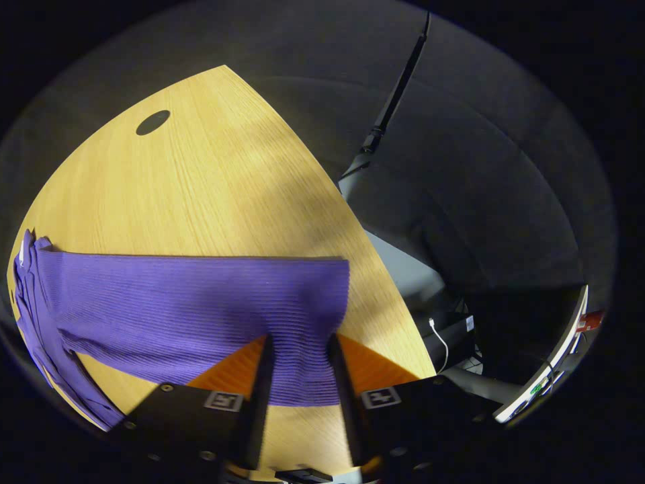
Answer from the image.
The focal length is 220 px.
depth from camera for the sleeve at (185,302)
Measure in cm. Just the number.

13.3

distance camera the table at (199,182)
Measure in cm. Just the number.

15.9

From the camera's point of view, is the spot at pixel (152,230) or the spot at pixel (383,151) farther away?

spot at pixel (383,151)

Compared to the spot at pixel (316,339), how much farther from the lens is the spot at pixel (286,220) in cm? Just the number.

2.2

Which is the more faraway one, the spot at pixel (303,358) or the spot at pixel (293,197)?

spot at pixel (293,197)

What depth would a depth sensor at the camera report for the spot at pixel (165,283) in cm? Just the number.

13.5

